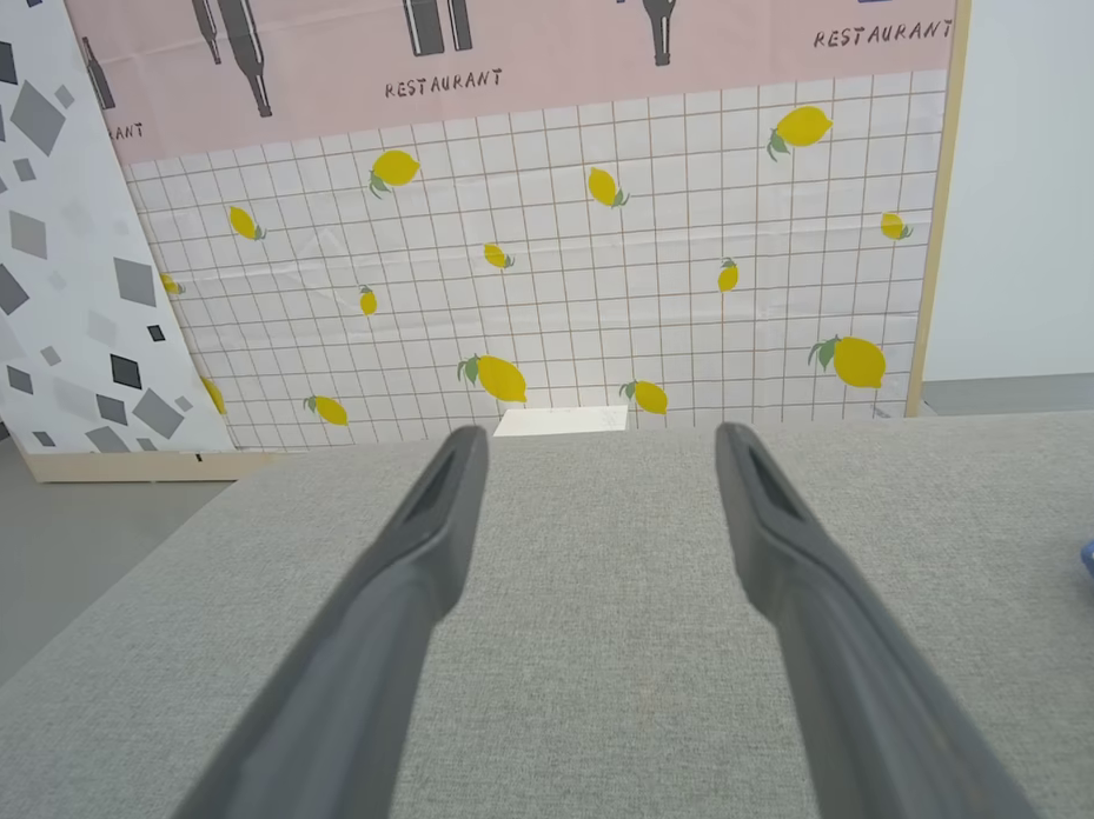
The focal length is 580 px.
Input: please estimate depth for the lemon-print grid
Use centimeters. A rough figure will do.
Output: 95
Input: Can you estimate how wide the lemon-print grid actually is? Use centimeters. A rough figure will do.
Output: 47
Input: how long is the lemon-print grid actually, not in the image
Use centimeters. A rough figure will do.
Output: 126
